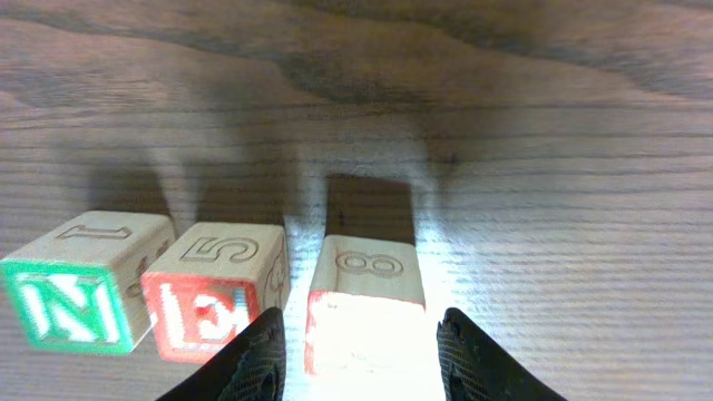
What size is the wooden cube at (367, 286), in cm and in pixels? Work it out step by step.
Physical size ≈ 3.8 cm
Edges: (367, 240), (367, 372)
Size in the image = 372 − 240 = 132 px
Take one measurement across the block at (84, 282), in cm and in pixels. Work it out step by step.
Physical size ≈ 4.2 cm
Edges: (81, 352), (89, 211)
Size in the image = √((89 − 81)² + (352 − 211)²) = 141 px
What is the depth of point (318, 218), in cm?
11.5
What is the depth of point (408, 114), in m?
0.101
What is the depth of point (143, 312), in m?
0.104
